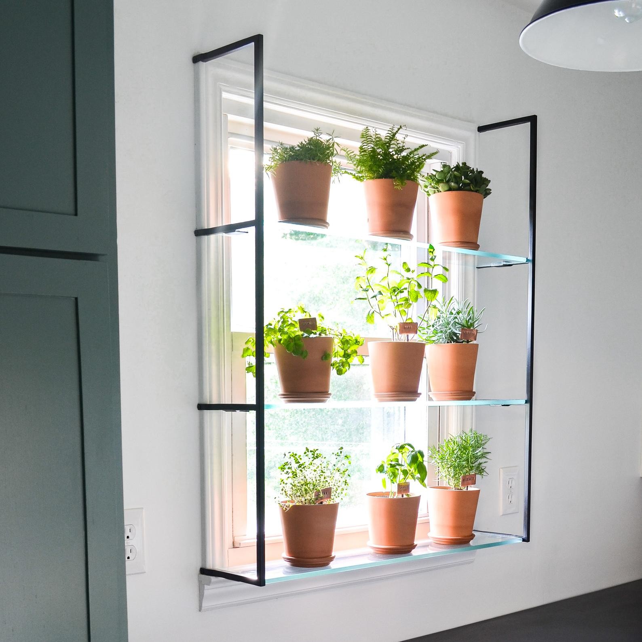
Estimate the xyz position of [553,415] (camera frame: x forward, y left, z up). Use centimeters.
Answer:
(232, -74, -30)

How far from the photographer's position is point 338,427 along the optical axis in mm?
1980

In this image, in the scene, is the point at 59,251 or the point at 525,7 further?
the point at 525,7

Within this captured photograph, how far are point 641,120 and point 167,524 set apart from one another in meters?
2.19

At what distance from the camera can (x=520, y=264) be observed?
84.0 inches

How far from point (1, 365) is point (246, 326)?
2.89ft

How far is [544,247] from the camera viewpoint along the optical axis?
2326 millimetres

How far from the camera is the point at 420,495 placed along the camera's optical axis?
1.88m

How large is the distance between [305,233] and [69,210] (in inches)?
37.8

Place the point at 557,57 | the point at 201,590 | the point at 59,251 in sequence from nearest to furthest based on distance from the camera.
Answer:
the point at 59,251 < the point at 557,57 < the point at 201,590

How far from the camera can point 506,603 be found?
2164 millimetres

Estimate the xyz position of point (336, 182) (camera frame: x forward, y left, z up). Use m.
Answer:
(1.96, -0.04, 0.37)

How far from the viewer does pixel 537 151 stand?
2.31m

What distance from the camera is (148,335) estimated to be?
4.99 ft

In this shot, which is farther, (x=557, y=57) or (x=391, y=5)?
(x=391, y=5)

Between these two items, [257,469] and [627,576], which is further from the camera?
[627,576]

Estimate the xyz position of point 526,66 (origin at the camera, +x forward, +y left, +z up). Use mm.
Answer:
(2291, -642, 797)

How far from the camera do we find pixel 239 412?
1738 millimetres

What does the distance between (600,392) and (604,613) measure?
2.31 ft

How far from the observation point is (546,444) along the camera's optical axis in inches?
90.4

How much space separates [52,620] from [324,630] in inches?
36.9

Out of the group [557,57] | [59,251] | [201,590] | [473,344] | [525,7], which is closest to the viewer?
[59,251]

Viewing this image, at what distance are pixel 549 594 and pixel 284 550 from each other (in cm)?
107
